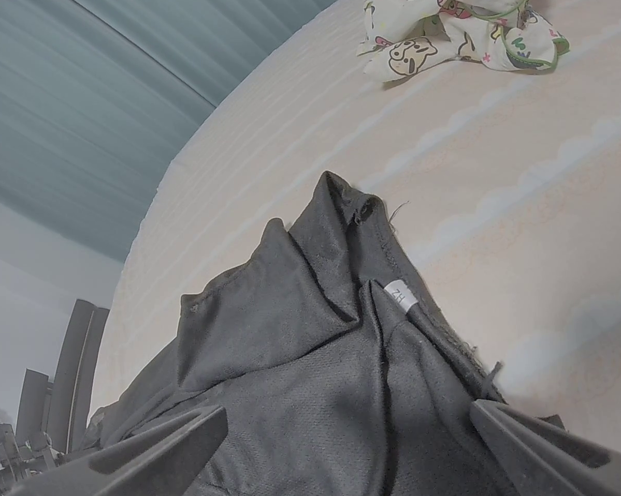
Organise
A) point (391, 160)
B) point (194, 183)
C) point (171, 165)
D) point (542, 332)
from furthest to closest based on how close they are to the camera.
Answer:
point (171, 165) → point (194, 183) → point (391, 160) → point (542, 332)

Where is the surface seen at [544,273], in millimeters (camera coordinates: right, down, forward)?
(101, 9, 90)

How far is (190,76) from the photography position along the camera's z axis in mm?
1302

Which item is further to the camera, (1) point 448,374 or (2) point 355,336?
(2) point 355,336

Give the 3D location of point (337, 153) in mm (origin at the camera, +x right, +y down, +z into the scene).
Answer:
(25, -90, 248)

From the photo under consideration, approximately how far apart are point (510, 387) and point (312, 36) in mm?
896

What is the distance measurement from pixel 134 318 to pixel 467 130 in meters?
0.618

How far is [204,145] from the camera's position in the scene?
2.625ft

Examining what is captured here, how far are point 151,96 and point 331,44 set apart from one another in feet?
4.449

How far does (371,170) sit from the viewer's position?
0.665 feet

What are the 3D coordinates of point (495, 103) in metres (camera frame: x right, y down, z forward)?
(0.126, -0.106, 0.152)

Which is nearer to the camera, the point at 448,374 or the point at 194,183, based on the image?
the point at 448,374

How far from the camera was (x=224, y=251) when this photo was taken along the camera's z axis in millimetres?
312

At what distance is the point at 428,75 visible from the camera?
216mm

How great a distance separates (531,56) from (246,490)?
339 mm

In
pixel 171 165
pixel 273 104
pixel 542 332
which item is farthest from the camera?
pixel 171 165

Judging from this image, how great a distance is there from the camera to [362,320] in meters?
0.132

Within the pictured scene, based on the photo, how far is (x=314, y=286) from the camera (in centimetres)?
15.8

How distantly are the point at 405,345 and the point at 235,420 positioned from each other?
0.124 metres

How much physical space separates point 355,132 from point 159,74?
158.3 centimetres

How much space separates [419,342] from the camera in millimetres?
106

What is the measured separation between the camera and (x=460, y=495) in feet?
0.208

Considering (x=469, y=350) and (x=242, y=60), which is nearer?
(x=469, y=350)
